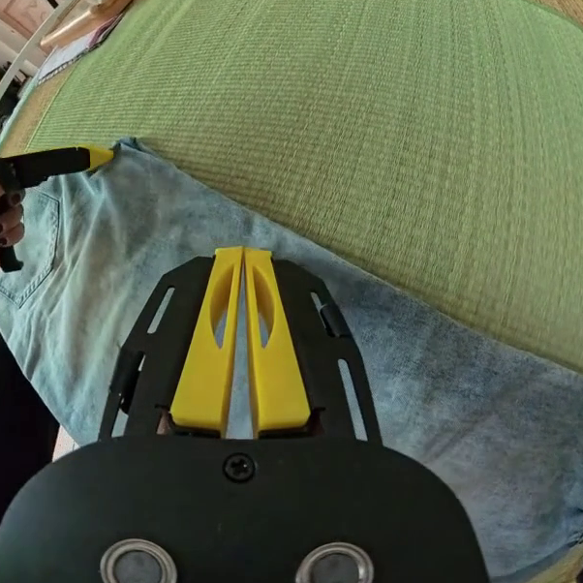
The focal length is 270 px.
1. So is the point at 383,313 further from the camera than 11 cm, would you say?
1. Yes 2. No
1. Yes
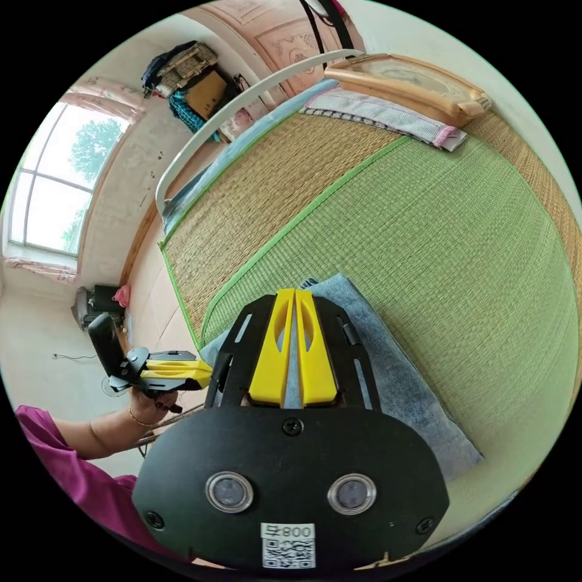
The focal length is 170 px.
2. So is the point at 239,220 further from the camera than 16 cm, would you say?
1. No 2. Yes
2. Yes
